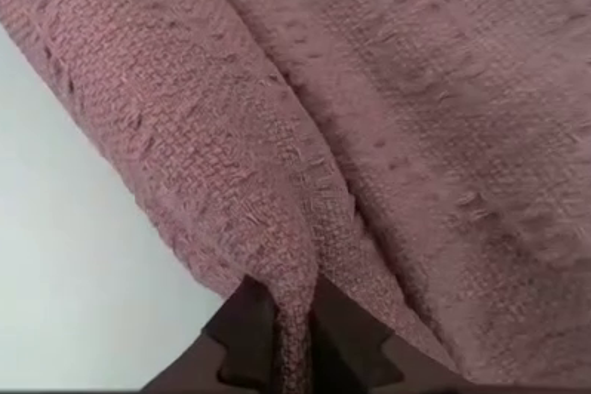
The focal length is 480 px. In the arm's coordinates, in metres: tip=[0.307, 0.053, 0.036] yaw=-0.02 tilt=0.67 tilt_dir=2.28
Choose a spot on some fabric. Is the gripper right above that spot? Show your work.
Fabric: at (393, 116)
Going straight down, the gripper lands at: (326, 288)
Offset right in the image ≈ 0.021 m
Offset up in the image ≈ 0.049 m
Image right, in the arm's axes = (cos(yaw), sin(yaw)) = (cos(-0.02), sin(-0.02)) = (1.000, -0.020)
Image up, in the arm's axes = (-sin(yaw), cos(yaw)) = (0.020, 1.000)
Move = offset right × image right + offset up × image up = 0.021 × (1.000, -0.020) + 0.049 × (0.020, 1.000) = (0.022, 0.049) m
New position = tip + move = (0.307, 0.053) + (0.022, 0.049) = (0.329, 0.102) m
Length of the move = √(0.022² + 0.049²) = 0.054 m
Lined up (within 0.02 m)? 0.054 ≥ 0.02, so no
